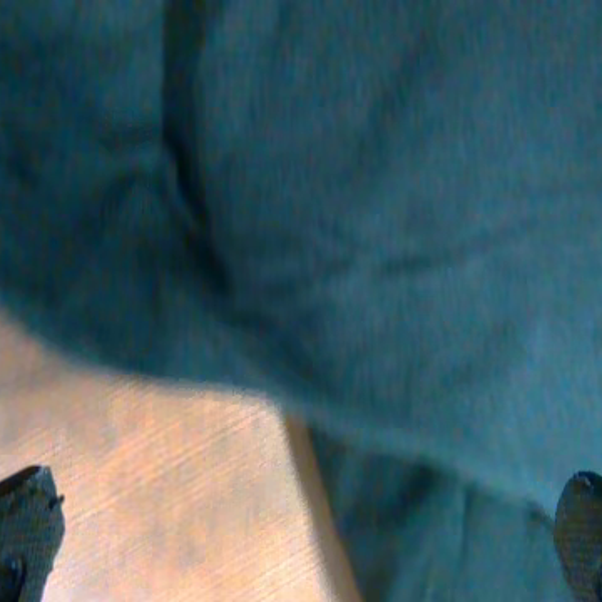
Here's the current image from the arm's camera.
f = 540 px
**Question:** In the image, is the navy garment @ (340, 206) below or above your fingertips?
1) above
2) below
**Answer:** 1)

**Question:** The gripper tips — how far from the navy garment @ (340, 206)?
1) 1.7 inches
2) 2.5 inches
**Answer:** 2)

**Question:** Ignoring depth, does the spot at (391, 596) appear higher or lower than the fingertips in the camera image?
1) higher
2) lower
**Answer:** 2)

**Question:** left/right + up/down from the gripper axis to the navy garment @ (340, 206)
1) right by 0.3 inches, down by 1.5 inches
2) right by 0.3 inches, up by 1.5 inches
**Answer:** 2)

